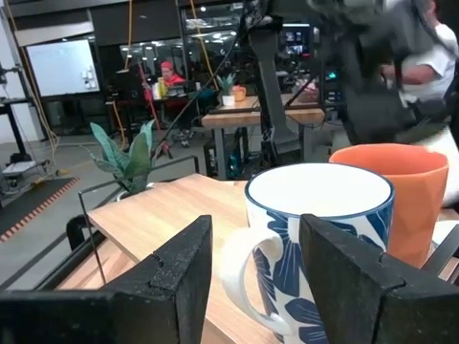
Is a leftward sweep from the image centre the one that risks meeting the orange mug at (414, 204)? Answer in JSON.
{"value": "no"}

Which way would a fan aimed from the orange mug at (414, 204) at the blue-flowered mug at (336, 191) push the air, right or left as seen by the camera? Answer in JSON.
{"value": "left"}

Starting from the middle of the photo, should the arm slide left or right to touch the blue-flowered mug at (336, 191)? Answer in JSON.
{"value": "right"}

